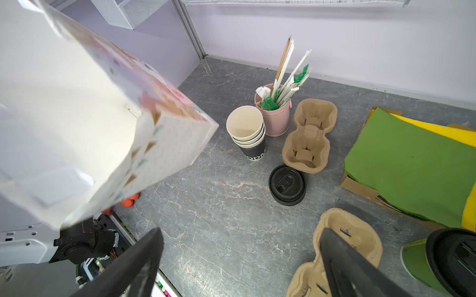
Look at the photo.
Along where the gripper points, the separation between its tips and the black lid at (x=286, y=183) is 10 inches.
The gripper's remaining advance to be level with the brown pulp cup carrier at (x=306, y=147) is 13 inches.
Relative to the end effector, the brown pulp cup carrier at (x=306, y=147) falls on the right.
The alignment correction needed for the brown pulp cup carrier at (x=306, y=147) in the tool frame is 7 inches right and 5 inches down.
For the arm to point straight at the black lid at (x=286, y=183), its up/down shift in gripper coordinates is 7 inches down.
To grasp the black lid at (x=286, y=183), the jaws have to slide right.
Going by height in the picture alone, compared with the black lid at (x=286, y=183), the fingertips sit lower.
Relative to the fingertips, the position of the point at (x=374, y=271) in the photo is lower.
